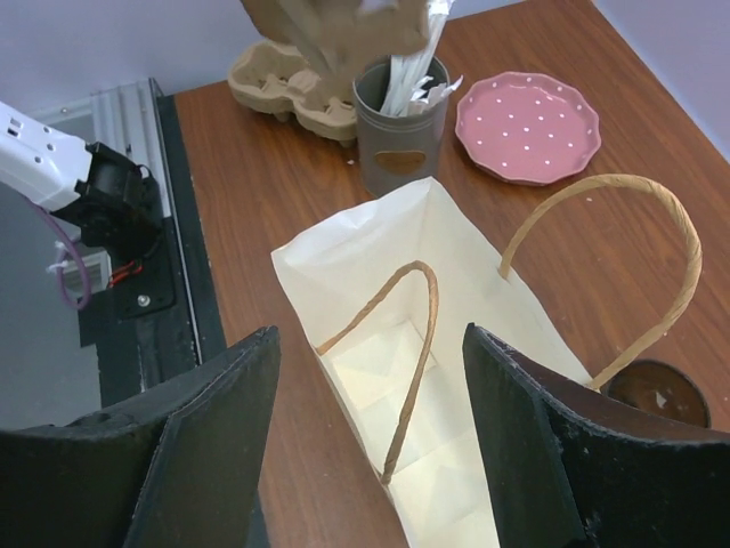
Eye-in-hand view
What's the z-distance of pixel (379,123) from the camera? 466 mm
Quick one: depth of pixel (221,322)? 534 mm
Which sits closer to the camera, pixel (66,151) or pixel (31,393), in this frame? pixel (66,151)
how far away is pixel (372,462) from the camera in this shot 459 mm
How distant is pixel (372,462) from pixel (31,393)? 392 mm
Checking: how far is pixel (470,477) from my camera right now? 456 mm
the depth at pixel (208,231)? 586 mm
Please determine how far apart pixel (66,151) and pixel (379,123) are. 304 mm
